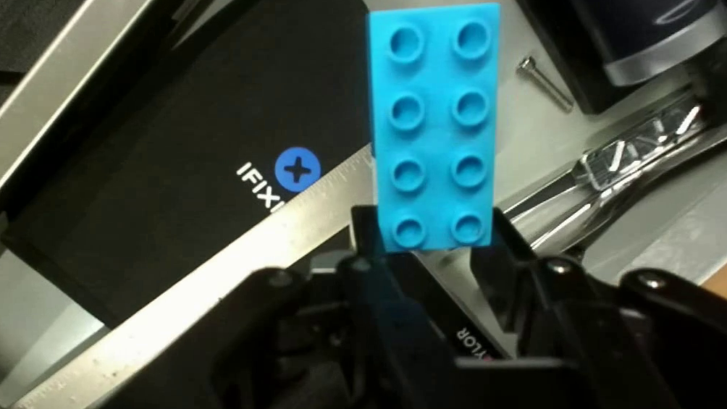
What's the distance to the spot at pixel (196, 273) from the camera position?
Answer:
26.7 centimetres
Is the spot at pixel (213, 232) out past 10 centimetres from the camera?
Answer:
yep
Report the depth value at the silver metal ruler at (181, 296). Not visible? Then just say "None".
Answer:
26.7 centimetres
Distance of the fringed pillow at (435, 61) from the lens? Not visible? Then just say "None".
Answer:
None
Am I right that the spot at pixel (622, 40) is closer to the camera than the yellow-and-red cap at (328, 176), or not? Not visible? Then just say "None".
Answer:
None
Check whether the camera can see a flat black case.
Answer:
yep
